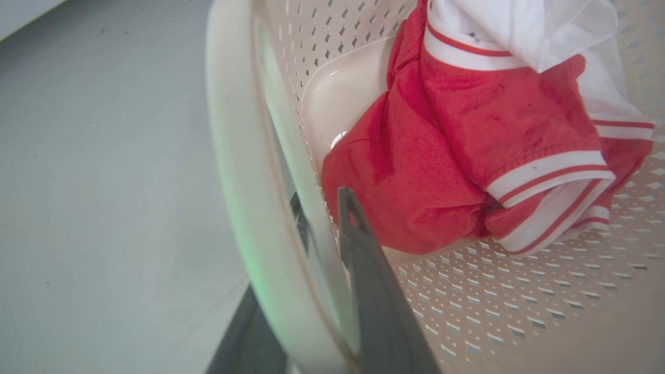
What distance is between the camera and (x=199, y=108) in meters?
0.216

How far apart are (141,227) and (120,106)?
103mm

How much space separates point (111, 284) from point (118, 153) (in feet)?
0.366

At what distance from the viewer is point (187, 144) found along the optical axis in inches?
8.46

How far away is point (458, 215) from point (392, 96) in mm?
110

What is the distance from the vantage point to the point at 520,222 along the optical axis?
17.9 cm

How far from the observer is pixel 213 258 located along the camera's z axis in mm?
219

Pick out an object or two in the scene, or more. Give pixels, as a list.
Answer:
- white handle (234, 155)

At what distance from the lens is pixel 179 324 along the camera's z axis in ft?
0.708

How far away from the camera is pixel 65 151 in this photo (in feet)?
0.661

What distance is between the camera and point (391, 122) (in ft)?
0.693

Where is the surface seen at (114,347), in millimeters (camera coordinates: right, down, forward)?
(-187, 146, 208)

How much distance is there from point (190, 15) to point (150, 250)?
204 millimetres

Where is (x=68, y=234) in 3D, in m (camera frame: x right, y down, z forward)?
(-0.219, 0.047, 0.202)

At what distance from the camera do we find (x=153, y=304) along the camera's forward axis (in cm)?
21.3
